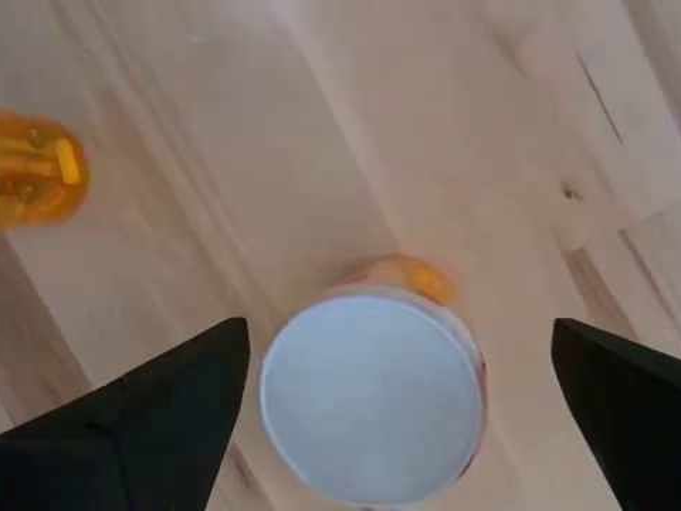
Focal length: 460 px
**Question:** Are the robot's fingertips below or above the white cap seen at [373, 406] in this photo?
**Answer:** The robot's fingertips appear above the white cap seen at [373, 406] in the photo.

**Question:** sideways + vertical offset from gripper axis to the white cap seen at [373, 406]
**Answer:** Relative to where the gripper currently aims, the white cap seen at [373, 406] lies 0.9cm left and 0.3cm down.

